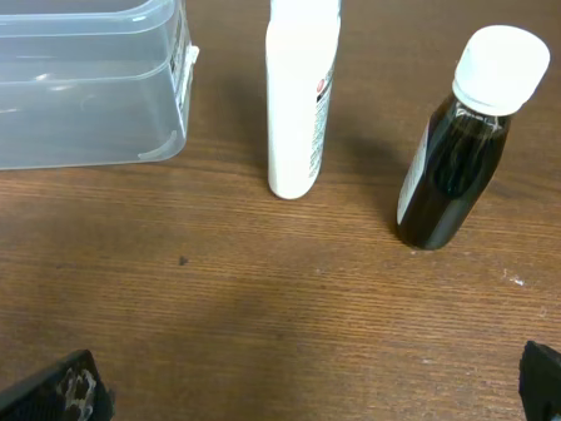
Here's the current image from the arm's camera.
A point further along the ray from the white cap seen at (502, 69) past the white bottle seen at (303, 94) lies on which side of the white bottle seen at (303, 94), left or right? Left
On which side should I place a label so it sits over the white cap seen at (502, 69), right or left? Right
